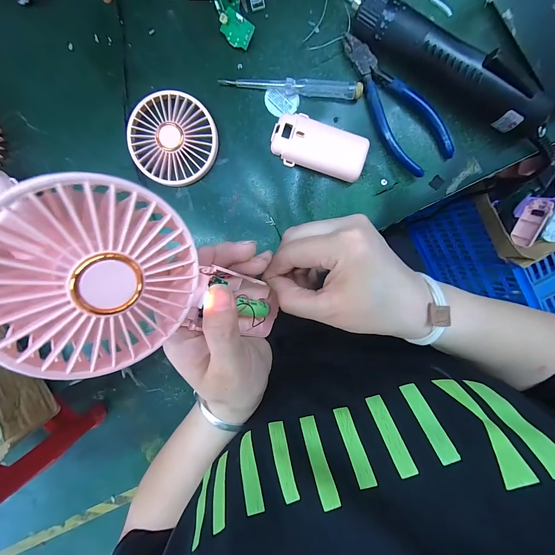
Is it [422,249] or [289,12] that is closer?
[289,12]

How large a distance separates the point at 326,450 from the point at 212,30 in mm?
379

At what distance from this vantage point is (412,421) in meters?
0.179

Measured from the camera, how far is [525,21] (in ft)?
0.804

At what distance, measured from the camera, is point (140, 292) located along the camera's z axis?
13.0 cm

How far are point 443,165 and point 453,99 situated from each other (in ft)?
0.197

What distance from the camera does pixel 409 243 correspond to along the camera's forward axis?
3.309ft

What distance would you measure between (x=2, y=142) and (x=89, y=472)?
4.361ft

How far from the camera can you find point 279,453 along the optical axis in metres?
0.191

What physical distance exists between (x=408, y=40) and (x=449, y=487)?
13.47 inches

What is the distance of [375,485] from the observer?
0.167 m

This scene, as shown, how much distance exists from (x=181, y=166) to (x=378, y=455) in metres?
0.298

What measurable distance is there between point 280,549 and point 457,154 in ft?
1.186

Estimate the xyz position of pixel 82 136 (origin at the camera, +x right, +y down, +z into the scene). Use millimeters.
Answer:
(-202, -148, 291)

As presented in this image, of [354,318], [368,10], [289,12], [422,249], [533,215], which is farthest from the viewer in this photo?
[422,249]

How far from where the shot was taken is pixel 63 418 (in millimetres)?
956

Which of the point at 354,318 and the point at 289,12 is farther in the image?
the point at 289,12

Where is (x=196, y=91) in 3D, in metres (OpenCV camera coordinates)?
(-0.081, -0.187, 0.278)

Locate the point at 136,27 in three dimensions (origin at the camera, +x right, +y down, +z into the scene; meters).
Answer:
(-0.138, -0.246, 0.274)

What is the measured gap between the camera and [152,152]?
0.281 m

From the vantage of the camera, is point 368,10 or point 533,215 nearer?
point 368,10

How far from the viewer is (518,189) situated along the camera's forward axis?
562 mm

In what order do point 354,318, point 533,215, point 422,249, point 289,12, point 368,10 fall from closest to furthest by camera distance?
point 354,318 < point 368,10 < point 289,12 < point 533,215 < point 422,249
